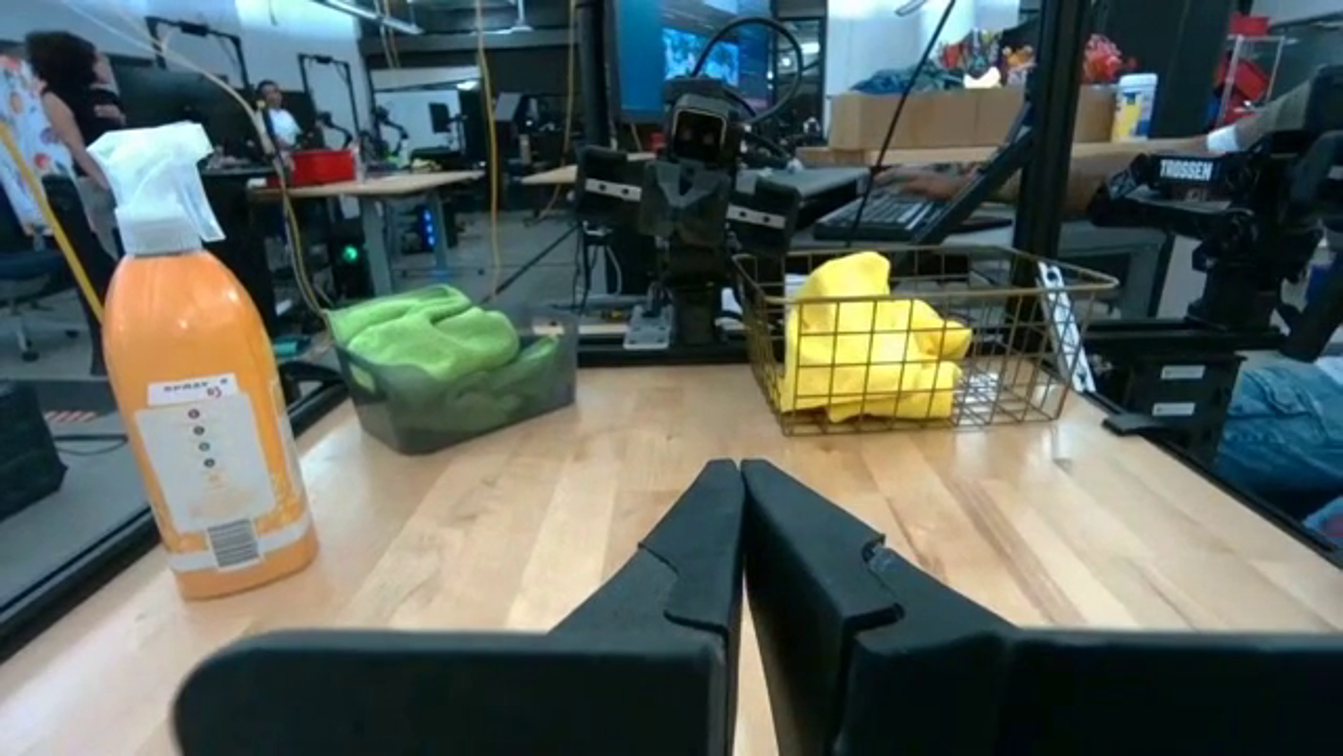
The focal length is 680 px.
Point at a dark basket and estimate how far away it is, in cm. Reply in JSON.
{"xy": [855, 389], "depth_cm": 57.6}
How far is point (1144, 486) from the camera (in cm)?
47.8
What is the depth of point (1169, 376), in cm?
74.8
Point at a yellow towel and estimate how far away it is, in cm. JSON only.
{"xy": [873, 347], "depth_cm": 57.3}
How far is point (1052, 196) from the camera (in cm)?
69.7
